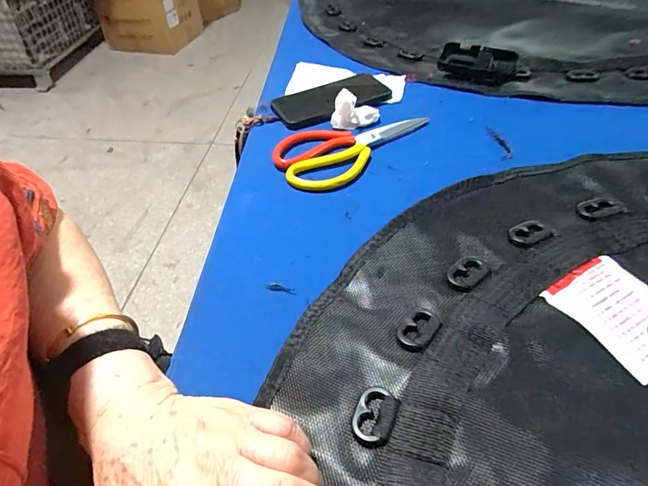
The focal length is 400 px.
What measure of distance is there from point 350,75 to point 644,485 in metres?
0.579

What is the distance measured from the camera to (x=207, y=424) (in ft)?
0.765

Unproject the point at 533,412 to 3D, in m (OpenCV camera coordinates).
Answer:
(0.140, 0.115, 0.288)

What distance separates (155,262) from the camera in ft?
4.329

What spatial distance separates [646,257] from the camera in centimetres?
38.8

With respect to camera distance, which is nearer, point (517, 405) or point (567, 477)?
point (567, 477)

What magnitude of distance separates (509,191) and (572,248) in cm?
8.8

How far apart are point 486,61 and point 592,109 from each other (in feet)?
0.517

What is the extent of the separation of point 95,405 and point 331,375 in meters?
0.161

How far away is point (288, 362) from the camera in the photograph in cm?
30.6

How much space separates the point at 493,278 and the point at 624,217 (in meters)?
0.163

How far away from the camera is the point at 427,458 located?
264 mm

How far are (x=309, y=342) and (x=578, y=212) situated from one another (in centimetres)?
30.7

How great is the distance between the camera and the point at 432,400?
0.949 feet

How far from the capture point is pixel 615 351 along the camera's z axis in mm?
324

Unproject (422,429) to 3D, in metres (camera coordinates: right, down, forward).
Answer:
(0.064, 0.124, 0.276)

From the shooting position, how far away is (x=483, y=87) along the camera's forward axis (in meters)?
0.627

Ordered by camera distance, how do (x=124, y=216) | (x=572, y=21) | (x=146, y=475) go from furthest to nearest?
(x=124, y=216)
(x=572, y=21)
(x=146, y=475)

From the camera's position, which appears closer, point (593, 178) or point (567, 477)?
point (567, 477)

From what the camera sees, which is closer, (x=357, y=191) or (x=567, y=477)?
(x=567, y=477)

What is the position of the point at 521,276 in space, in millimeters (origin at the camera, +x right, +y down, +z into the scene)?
(169, 29, 370)

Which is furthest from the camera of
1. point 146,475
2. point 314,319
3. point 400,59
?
point 400,59

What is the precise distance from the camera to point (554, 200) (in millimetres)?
440
